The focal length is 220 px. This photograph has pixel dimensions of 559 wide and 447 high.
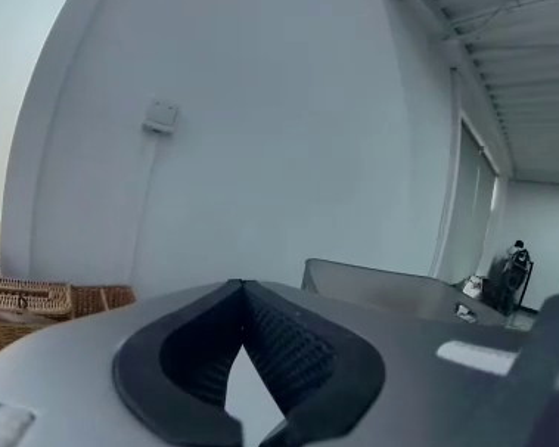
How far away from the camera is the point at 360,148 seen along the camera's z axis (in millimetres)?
894

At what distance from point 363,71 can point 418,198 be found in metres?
0.815

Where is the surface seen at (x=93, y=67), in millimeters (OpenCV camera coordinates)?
(-458, -375, 341)

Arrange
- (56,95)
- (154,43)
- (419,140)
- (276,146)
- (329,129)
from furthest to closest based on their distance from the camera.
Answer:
(419,140), (329,129), (276,146), (154,43), (56,95)

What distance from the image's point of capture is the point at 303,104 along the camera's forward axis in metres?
0.697

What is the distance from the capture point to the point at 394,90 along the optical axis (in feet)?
3.161

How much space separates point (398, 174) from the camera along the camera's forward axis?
3.598 ft

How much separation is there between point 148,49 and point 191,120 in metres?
0.235

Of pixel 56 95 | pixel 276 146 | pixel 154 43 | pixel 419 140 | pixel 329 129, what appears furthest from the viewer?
pixel 419 140

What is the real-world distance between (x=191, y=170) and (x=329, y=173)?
511mm

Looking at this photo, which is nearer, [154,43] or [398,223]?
[154,43]

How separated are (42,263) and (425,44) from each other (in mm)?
2227

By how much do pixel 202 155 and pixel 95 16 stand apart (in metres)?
0.504

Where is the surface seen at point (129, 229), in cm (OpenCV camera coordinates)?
(-39.3, 3.1, 51.0)

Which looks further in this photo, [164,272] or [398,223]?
[398,223]

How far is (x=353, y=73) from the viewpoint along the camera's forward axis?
2.592 ft

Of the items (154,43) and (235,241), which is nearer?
(154,43)

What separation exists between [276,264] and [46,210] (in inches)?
28.21

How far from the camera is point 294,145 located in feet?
2.351

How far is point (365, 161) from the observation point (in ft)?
3.034

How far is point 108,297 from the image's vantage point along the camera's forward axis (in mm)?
374

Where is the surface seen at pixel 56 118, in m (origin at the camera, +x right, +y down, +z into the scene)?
(-0.536, -0.230, 0.331)

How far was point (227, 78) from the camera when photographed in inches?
21.34
